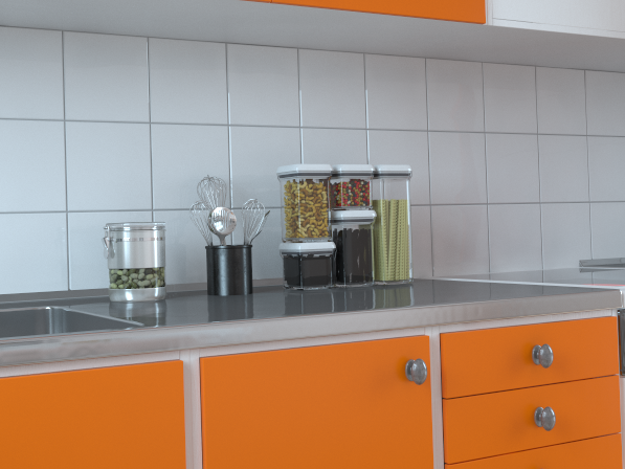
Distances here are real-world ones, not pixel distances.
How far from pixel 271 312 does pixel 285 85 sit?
845mm

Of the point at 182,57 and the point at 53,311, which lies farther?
the point at 182,57

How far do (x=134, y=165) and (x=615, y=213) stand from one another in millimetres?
1451

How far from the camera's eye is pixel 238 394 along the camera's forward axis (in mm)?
1314

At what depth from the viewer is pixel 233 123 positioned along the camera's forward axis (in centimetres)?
206

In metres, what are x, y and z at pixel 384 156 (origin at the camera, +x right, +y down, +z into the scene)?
(0.18, -0.19, 2.28)

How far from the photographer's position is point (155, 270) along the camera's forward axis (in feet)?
5.71

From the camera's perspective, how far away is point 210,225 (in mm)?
1806

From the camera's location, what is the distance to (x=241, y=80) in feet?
6.80

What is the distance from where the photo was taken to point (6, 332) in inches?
64.2

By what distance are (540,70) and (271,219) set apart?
93 cm

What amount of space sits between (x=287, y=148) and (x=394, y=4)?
17.4 inches

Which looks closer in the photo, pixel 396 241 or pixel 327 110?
pixel 396 241

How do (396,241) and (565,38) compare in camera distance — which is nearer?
(396,241)

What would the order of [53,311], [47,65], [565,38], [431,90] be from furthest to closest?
[431,90]
[565,38]
[47,65]
[53,311]

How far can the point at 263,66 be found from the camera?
6.91ft

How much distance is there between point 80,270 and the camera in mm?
1876

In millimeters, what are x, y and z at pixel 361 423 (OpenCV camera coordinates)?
(74, 286, 1424)

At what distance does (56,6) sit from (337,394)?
2.86 feet

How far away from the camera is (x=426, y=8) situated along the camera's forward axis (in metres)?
1.90

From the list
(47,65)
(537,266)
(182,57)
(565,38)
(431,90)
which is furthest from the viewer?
(537,266)

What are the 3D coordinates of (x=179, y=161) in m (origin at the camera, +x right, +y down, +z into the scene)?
(-0.29, -0.16, 1.99)

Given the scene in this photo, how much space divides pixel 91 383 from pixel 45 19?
0.86 meters
